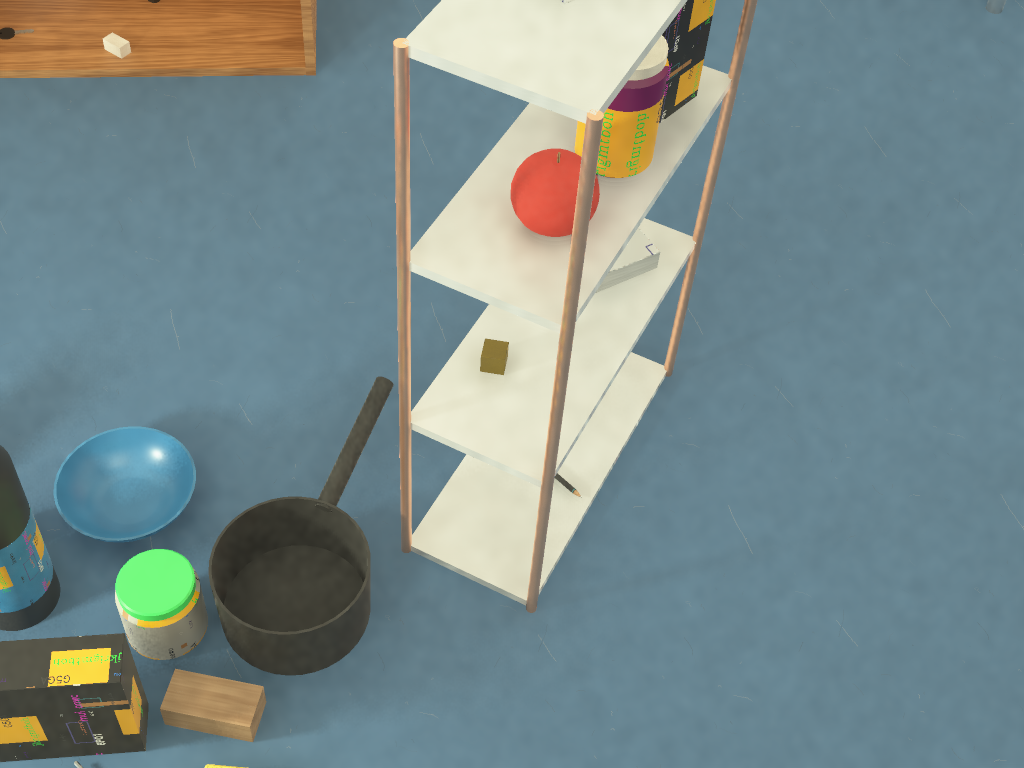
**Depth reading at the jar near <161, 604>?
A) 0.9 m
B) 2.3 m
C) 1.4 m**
C

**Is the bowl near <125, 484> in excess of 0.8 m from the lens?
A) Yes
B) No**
A

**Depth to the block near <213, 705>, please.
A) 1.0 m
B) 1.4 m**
B

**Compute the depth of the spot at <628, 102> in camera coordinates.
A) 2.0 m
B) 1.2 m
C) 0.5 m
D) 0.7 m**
B

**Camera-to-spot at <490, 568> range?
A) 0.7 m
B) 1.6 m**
B

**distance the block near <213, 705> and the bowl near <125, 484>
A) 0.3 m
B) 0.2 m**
A

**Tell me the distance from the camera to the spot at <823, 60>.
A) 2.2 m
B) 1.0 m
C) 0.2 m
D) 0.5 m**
A

